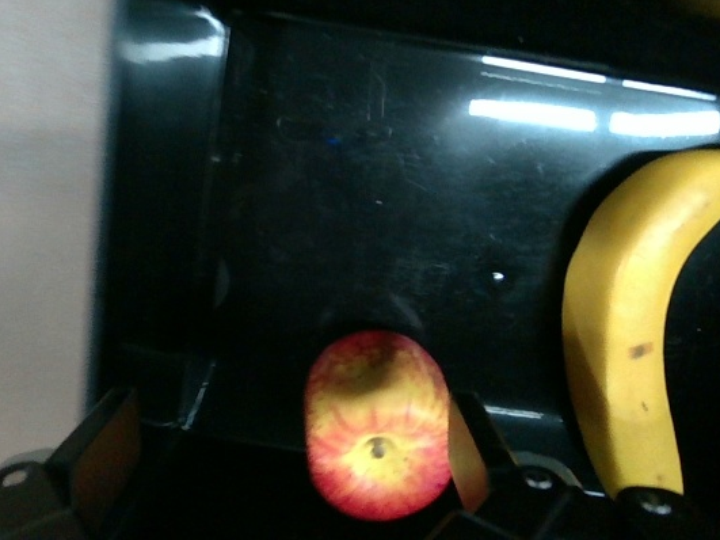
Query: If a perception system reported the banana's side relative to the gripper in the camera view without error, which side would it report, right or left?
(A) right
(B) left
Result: (A) right
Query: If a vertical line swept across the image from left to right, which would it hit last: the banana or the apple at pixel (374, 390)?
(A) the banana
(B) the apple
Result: (A) the banana
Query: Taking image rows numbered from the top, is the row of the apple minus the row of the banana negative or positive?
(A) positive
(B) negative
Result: (A) positive
